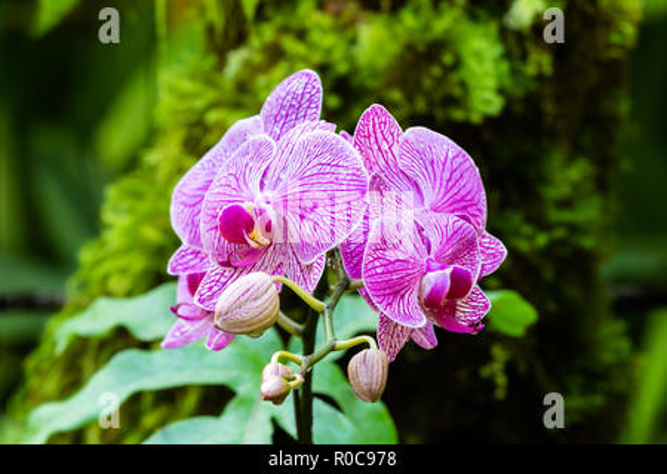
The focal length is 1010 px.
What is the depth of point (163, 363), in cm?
44.7
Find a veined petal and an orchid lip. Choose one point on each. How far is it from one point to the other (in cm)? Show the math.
Veined petal: at (203, 179), depth: about 35.9 cm
Orchid lip: at (246, 224), depth: about 33.0 cm
Offset across the image: about 2.4 cm
Depth offset = 35.9 - 33.0 = 2.9 cm
Total distance = sqrt(offset across the image^2 + depth offset^2) = sqrt(2.4^2 + 2.9^2) = 3.8 cm
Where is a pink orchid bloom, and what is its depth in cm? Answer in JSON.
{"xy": [418, 197], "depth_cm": 34.1}
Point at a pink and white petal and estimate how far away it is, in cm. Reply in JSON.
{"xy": [319, 193], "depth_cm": 33.3}
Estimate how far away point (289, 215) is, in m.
0.34
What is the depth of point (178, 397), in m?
0.50
